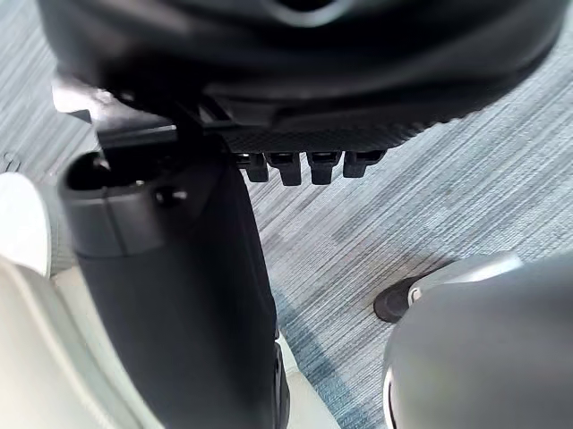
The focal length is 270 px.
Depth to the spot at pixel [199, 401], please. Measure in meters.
Approximately 0.061 meters.
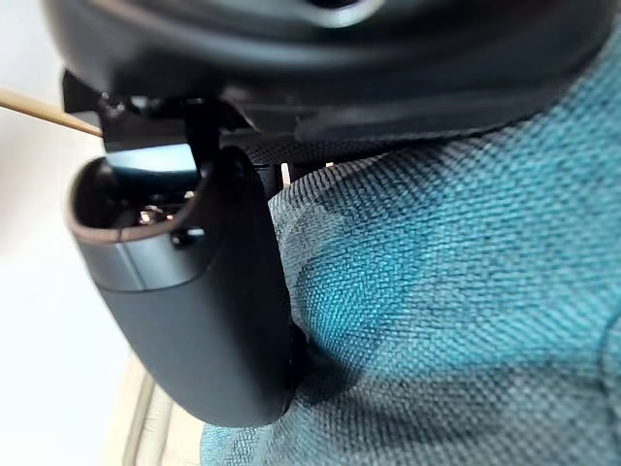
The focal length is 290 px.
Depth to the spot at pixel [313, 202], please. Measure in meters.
Approximately 0.087 meters.
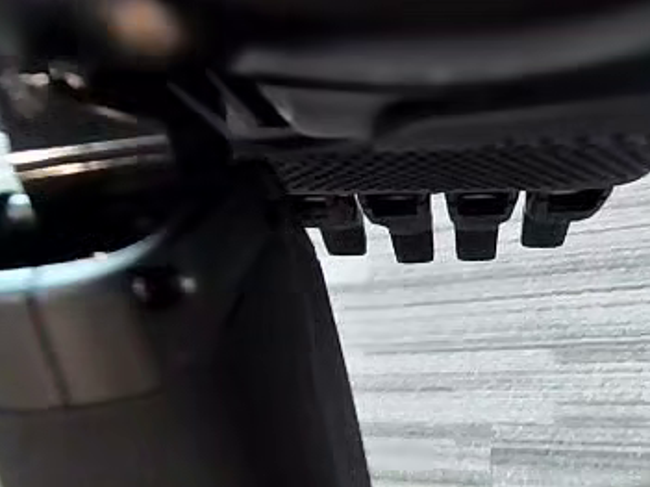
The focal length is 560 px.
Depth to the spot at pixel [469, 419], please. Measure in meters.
Approximately 0.570 meters.
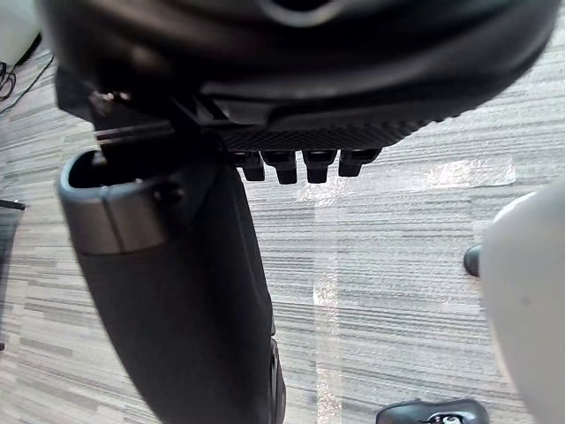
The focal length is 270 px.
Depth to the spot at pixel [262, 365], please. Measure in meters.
Approximately 0.071 meters.
